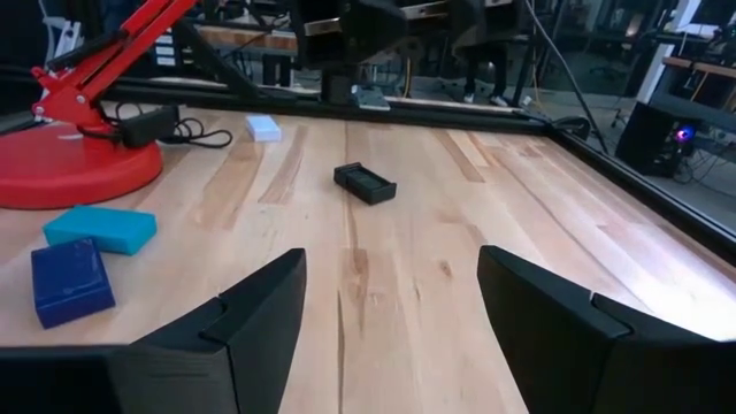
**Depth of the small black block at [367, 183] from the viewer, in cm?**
38.1

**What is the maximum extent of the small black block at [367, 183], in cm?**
6.8

